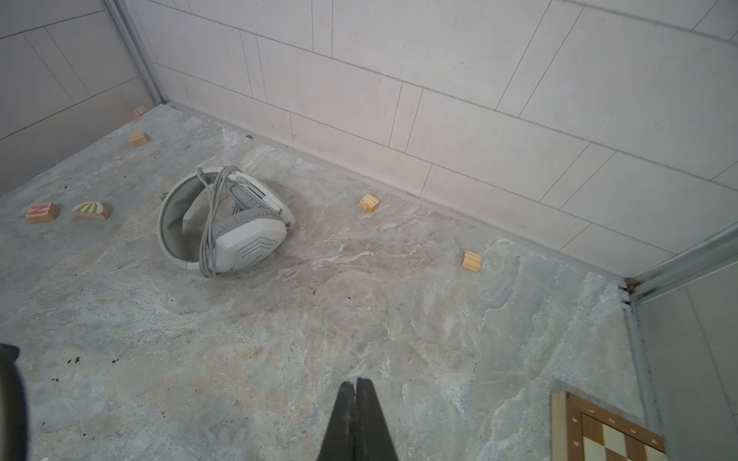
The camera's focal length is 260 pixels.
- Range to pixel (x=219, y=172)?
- Roughly 16.9 inches.
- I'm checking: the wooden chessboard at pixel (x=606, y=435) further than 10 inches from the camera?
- Yes.
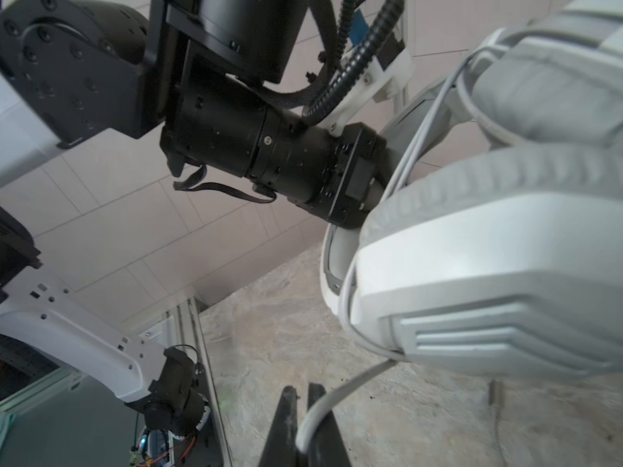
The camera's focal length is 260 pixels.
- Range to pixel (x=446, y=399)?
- Roughly 15.0 inches.
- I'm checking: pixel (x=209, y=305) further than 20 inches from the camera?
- Yes.
